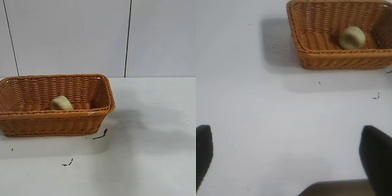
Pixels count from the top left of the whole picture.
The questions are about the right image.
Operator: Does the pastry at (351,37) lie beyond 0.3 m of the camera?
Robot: yes
